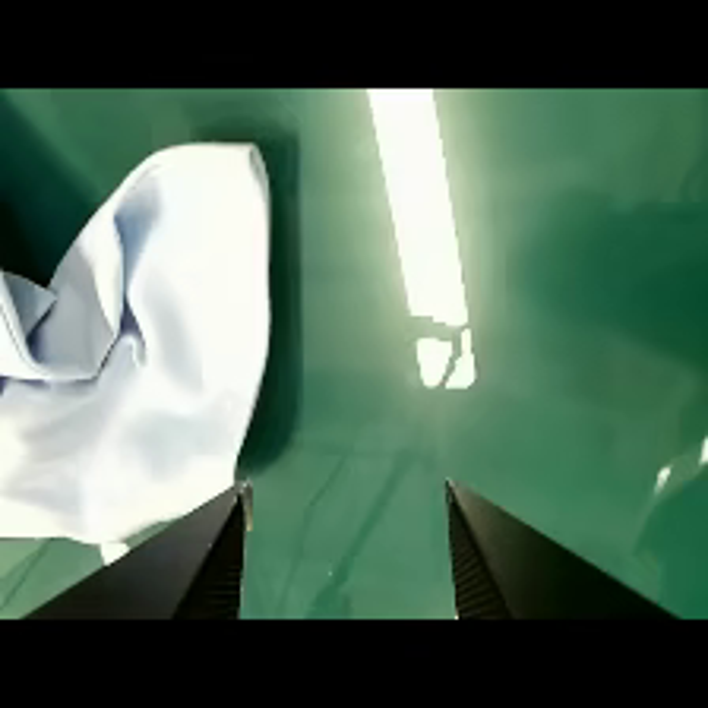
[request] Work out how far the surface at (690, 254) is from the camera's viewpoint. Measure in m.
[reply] ~0.20 meters
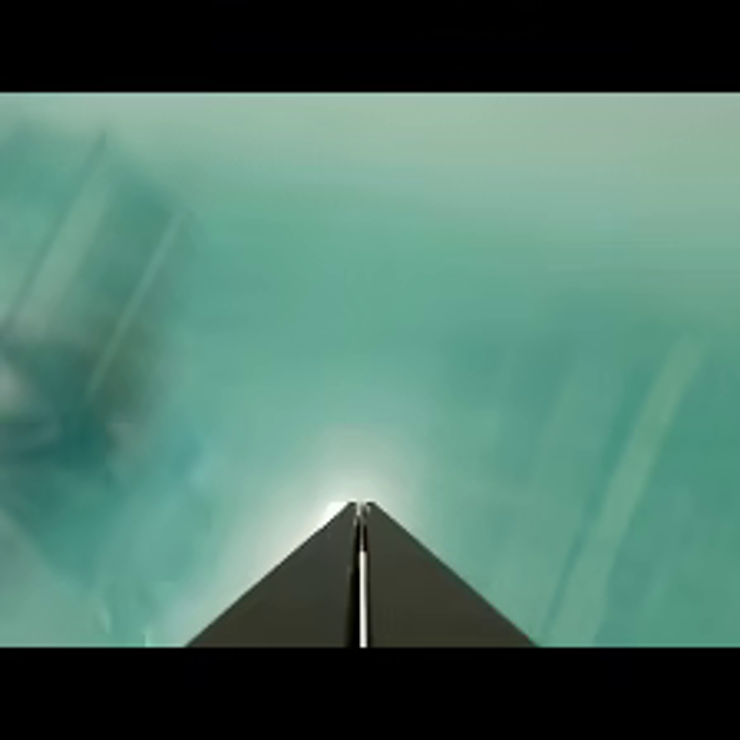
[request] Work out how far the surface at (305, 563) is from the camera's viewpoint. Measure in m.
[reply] ~0.13 meters
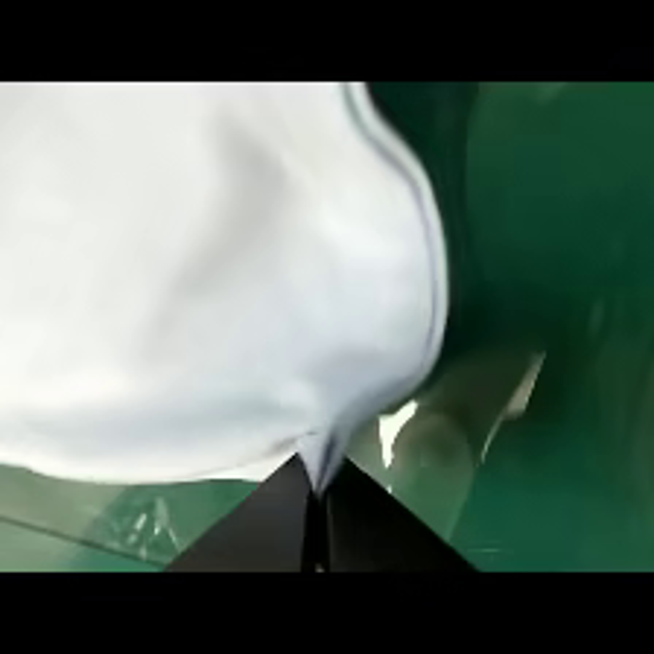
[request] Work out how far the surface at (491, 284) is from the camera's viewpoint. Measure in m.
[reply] ~0.17 meters
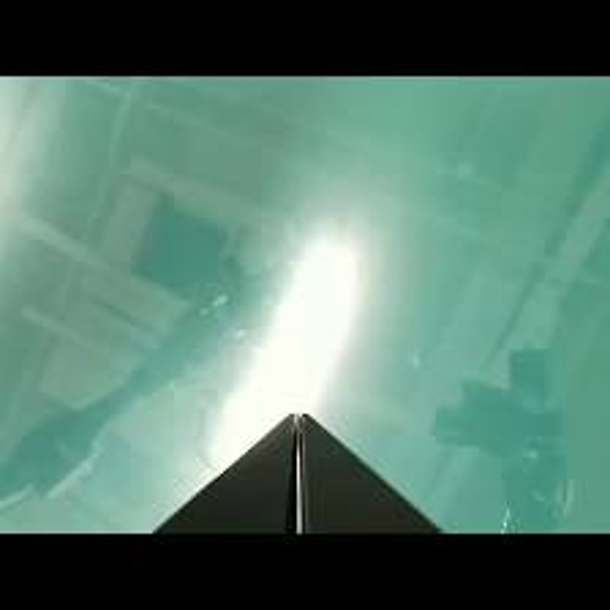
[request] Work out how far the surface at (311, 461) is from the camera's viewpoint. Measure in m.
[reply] ~0.13 meters
